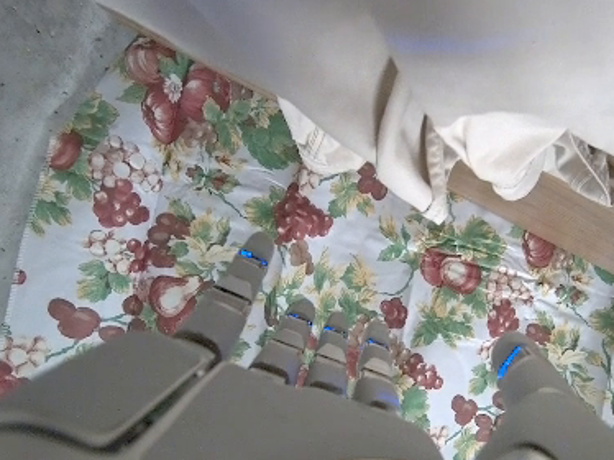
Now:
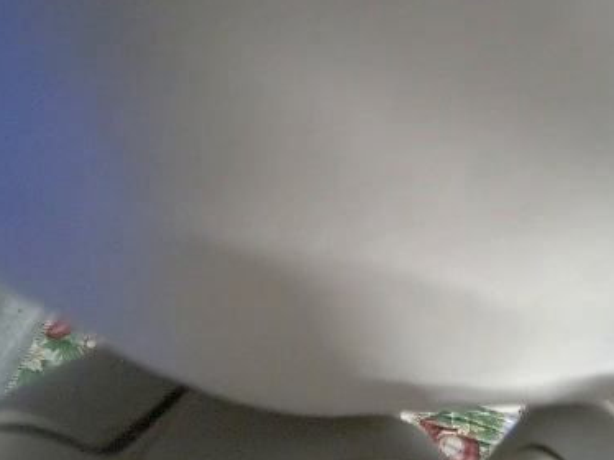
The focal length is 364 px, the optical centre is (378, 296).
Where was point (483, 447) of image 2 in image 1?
[485, 273]
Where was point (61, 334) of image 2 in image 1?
[65, 165]
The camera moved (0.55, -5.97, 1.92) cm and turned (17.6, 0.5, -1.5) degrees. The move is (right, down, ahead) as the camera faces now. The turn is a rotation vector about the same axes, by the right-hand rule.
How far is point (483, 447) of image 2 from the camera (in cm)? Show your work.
Same point in image 1: (485, 273)
Lens distortion: small, but non-square pixels can throw off triangulation
Depth ≈ 51.6 cm
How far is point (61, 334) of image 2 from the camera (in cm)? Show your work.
Same point in image 1: (65, 165)
Lens distortion: small, but non-square pixels can throw off triangulation
Depth ≈ 45.1 cm
